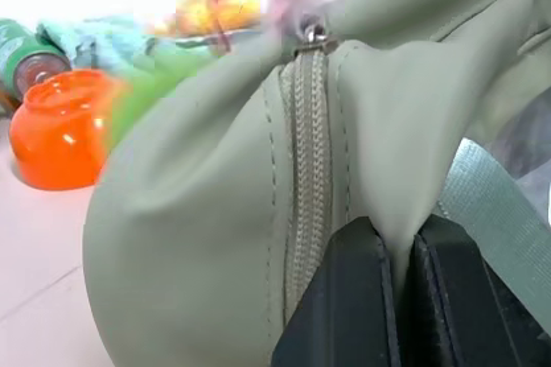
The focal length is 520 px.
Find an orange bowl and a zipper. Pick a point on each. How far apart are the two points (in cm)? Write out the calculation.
Orange bowl: at (58, 123), depth ≈ 35.9 cm
Zipper: at (301, 78), depth ≈ 10.2 cm
Offset across the image ≈ 19.4 cm
Depth offset = 35.9 - 10.2 = 25.7 cm
Total distance = sqrt(offset across the image^2 + depth offset^2) = sqrt(19.4^2 + 25.7^2) = 32.2 cm
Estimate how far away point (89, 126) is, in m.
0.365
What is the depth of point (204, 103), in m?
0.112
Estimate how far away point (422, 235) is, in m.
0.079
